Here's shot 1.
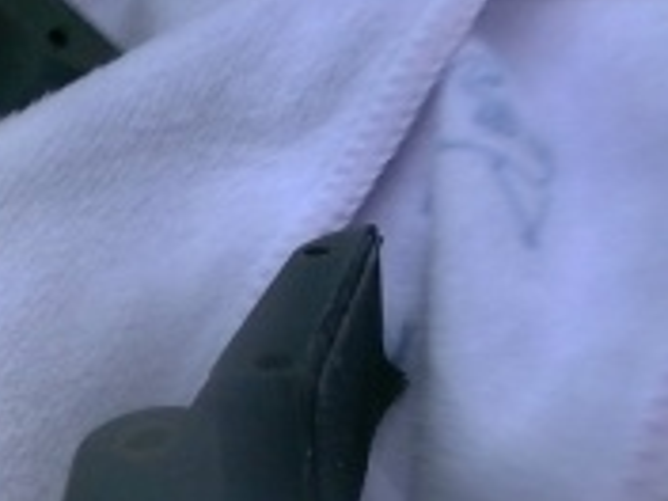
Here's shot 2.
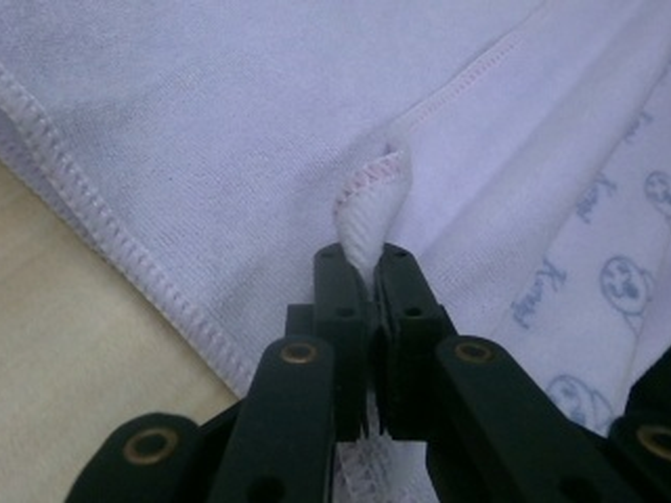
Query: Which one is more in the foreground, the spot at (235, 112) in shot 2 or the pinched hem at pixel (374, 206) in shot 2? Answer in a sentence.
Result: The pinched hem at pixel (374, 206) in shot 2 is the nearer one.
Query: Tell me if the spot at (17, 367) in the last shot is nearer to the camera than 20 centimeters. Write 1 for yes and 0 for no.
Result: 1
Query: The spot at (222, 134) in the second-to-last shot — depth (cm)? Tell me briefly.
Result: Close to 11.7 centimeters.
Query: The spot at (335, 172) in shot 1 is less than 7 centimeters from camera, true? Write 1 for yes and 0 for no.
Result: 0
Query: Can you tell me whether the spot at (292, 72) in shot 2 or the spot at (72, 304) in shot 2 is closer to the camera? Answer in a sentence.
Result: The spot at (72, 304) in shot 2 is in front.
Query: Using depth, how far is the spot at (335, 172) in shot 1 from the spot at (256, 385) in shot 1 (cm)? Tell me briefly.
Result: About 4.0 centimeters, straight-line.
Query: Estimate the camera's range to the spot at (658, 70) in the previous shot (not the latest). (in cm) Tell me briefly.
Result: Approximately 10.5 centimeters.
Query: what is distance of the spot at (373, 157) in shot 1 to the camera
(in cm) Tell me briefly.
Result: Approximately 10.7 centimeters.
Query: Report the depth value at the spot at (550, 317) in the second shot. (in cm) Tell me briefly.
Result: 16.1 centimeters or so.
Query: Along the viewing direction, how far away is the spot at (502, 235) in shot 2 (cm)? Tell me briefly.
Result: Around 15.9 centimeters.
